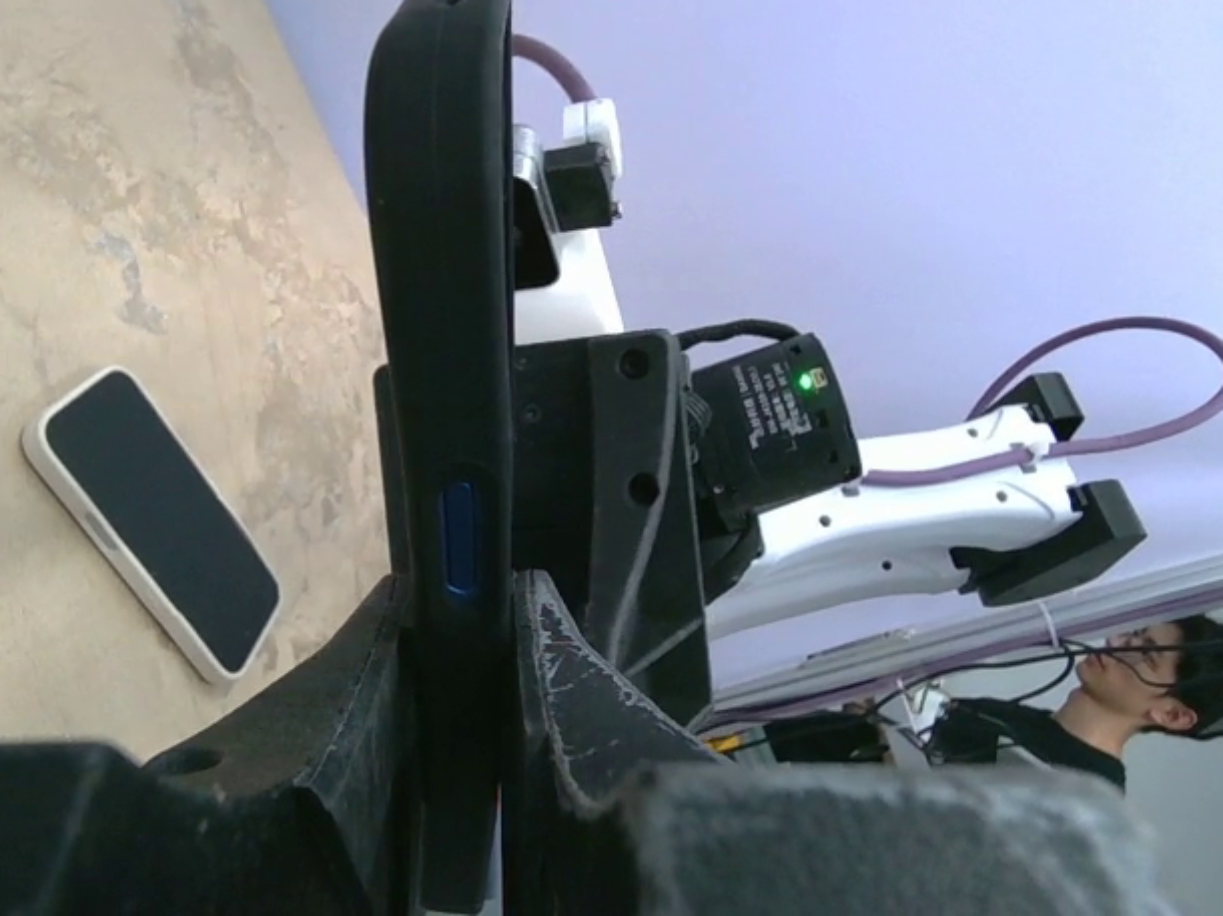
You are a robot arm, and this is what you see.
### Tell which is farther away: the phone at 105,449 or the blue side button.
The phone.

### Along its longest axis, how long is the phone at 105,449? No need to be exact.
Approx. 6 inches.

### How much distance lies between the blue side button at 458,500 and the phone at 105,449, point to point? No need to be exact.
Approx. 13 inches.

